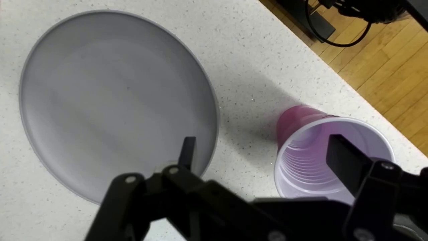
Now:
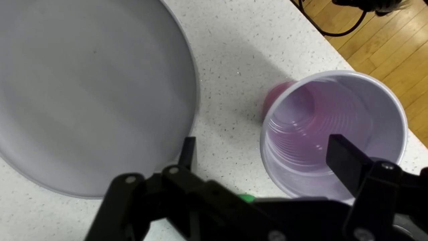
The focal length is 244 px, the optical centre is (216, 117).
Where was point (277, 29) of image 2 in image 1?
[285, 60]
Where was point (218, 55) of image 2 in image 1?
[233, 85]
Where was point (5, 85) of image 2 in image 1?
[54, 118]
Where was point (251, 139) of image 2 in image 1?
[266, 155]
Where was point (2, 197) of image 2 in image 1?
[56, 210]
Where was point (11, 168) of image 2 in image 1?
[62, 186]
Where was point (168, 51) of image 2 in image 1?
[190, 84]
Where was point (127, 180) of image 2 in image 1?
on the gripper
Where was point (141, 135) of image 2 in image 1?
[170, 155]
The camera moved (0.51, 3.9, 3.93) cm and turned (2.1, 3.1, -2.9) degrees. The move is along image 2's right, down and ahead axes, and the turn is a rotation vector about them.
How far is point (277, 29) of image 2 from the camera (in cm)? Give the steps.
In image 1: (285, 60)
Lens distortion: small
With the camera's turn undone = (285, 60) rotated by (-2.1, -3.1, 2.9) degrees = (273, 73)
Disparity in y = 73 - 29 = 44 px
Pixels from centre = 73 - 117 = -44 px
Depth = (focal length * move down - pixels from centre * move ahead) / disparity = (244 * 3.9 - (-44) * 3.93) / 44 = (951.6 - (-172.92)) / 44 = 1124.52 / 44 = 25.6 cm
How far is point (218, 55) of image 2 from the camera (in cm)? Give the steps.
In image 1: (233, 85)
Lens distortion: small
With the camera's turn undone = (233, 85) rotated by (-2.1, -3.1, 2.9) degrees = (221, 95)
Disparity in y = 95 - 55 = 40 px
Pixels from centre = 95 - 117 = -22 px
Depth = (focal length * move down - pixels from centre * move ahead) / disparity = (244 * 3.9 - (-22) * 3.93) / 40 = (951.6 - (-86.46)) / 40 = 1038.06 / 40 = 26.0 cm
